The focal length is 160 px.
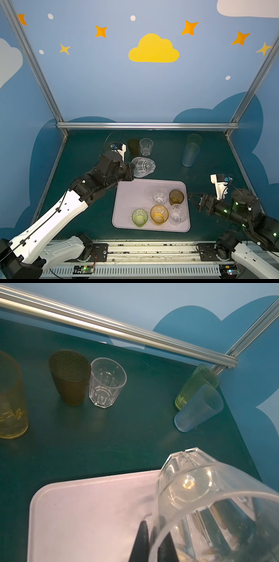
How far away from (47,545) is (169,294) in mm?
634

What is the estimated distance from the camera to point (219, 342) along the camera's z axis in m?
0.67

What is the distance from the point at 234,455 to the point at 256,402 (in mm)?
258

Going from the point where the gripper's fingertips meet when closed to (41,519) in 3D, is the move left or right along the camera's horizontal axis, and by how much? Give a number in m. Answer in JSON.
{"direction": "left", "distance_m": 0.176}

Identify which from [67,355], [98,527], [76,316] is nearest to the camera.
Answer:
[98,527]

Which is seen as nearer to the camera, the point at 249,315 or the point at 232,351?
the point at 249,315

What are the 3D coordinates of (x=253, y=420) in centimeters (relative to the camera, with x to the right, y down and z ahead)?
(50.0, -0.6, 64.7)

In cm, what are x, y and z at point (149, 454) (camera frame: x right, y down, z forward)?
(2.8, 8.3, 41.9)

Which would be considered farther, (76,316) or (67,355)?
(76,316)

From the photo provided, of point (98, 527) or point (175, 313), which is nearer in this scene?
point (98, 527)

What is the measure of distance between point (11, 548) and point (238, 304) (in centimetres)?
84.5

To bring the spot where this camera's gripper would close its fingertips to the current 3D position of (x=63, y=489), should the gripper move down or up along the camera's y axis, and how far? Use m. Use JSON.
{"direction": "down", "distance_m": 0.064}

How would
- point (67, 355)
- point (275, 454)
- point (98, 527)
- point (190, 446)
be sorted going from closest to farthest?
point (98, 527) < point (67, 355) < point (190, 446) < point (275, 454)

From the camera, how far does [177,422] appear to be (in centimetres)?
49.7

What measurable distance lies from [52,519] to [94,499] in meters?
0.08

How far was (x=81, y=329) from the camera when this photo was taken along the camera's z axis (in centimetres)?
49.6

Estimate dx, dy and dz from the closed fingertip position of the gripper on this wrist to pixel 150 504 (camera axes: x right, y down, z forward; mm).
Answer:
(21, 125, 268)

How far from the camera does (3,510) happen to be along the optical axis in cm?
26.6

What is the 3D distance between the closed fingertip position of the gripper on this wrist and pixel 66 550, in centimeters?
26.8

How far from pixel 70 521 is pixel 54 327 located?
46.9 cm

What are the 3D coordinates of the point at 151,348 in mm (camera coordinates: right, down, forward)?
(47, -256, 611)

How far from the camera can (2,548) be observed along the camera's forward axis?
0.24 metres

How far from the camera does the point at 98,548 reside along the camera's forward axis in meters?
0.28

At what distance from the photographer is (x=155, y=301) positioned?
48.8cm

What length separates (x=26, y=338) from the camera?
1.423ft

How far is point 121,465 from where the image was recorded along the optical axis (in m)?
0.38

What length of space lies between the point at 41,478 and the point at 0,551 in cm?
11.1
